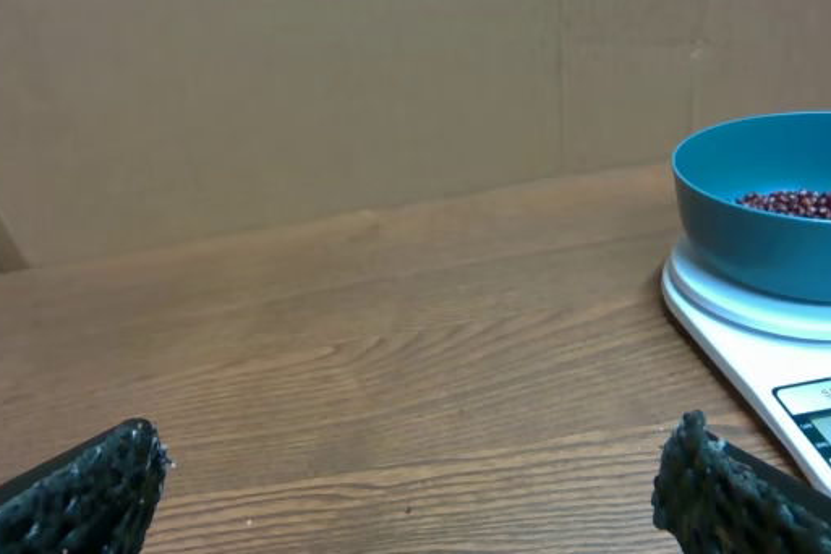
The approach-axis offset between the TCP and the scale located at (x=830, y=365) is 6 inches.
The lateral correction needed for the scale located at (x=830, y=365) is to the right.
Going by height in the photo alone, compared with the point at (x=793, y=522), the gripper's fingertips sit higher.
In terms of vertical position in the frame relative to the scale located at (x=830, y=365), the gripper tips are further down.
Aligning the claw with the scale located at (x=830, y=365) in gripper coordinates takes 8 inches right and 4 inches down.
